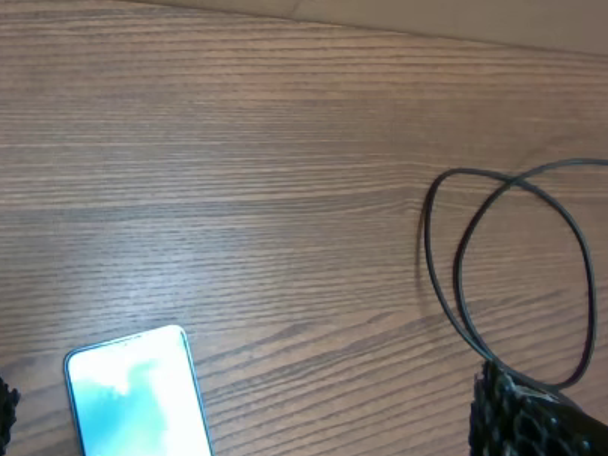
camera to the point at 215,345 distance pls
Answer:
32.9 centimetres
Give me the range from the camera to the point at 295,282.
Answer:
36.6 centimetres
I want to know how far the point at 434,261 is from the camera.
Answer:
42.6 centimetres
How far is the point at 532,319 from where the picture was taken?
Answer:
45.7 centimetres
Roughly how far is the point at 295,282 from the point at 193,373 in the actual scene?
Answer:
10.0 centimetres
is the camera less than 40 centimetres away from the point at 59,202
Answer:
yes
